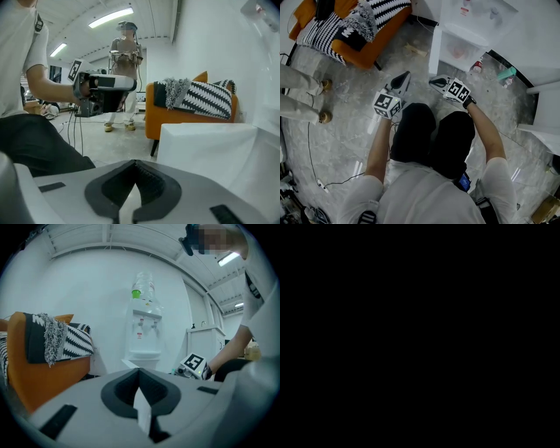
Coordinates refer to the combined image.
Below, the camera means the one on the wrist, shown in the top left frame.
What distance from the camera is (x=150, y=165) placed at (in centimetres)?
8.8

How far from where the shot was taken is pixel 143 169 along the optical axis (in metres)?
0.08

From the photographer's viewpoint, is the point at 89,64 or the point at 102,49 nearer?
the point at 89,64

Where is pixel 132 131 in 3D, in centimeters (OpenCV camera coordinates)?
(-10.2, 27.0, 107.6)

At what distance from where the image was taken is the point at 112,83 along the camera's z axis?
0.492 feet

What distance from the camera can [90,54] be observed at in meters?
3.45

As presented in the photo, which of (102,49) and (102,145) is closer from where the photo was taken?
(102,145)

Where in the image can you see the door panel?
(207, 143)

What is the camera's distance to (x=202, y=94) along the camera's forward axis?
400 mm

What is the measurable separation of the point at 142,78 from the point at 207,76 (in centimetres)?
265.0

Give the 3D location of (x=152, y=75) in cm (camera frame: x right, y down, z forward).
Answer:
(44.3, -127.9, 268.8)

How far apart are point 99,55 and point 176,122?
468.2 cm

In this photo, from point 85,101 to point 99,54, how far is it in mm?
4694

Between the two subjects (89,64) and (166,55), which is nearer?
(89,64)

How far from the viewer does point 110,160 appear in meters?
0.51

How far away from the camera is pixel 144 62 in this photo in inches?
113.46

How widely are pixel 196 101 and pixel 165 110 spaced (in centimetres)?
19.2

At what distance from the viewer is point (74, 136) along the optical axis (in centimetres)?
81.5
